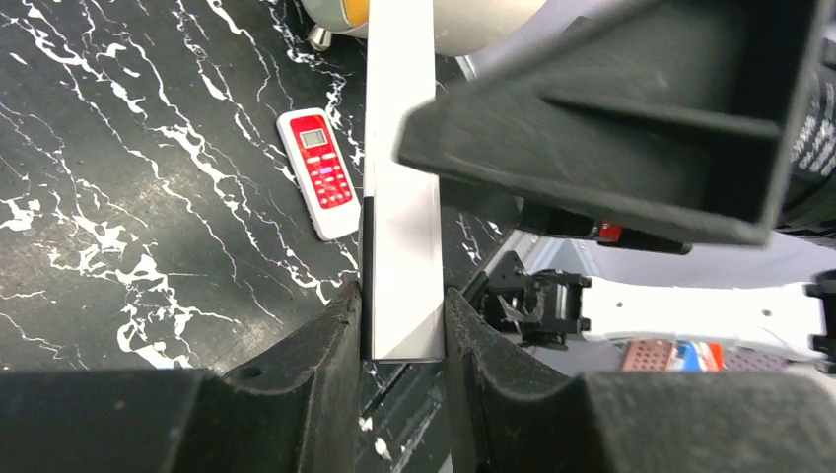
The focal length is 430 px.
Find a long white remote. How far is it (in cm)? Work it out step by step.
Position in the image: (303, 125)
Edge pixels: (298, 110), (344, 236)
Size in pixels = sqrt((344 - 298)**2 + (236 - 110)**2) = 134 px
True size ~ 13.5 cm
Depth = focal length * true size / size in pixels = 430 * 13.5 / 134 = 43.3 cm
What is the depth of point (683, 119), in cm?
9.0
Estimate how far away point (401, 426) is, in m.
0.471
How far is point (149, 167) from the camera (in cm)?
34.8
